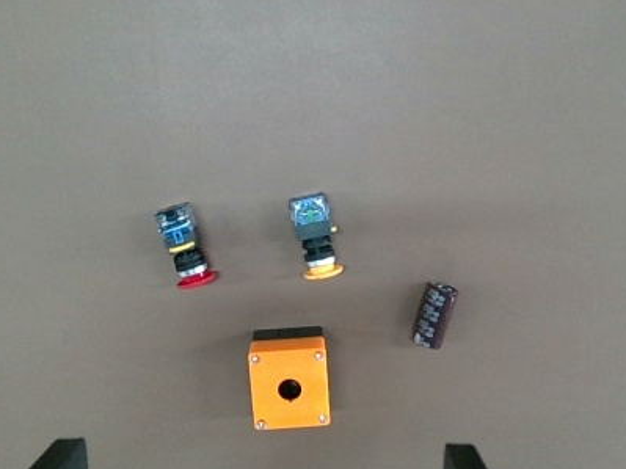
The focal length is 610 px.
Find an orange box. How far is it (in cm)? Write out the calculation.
Pixel: (287, 359)
Edges: (285, 328), (292, 426)
Size in pixels = sqrt((292 - 285)^2 + (426 - 328)^2) = 98 px
Actual size ≈ 9.4 cm
Distance from the camera = focal length * actual size / size in pixels = 610 * 9.4 / 98 = 58.5 cm
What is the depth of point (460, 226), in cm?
59.9
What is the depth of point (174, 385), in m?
0.626
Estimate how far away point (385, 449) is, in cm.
64.7
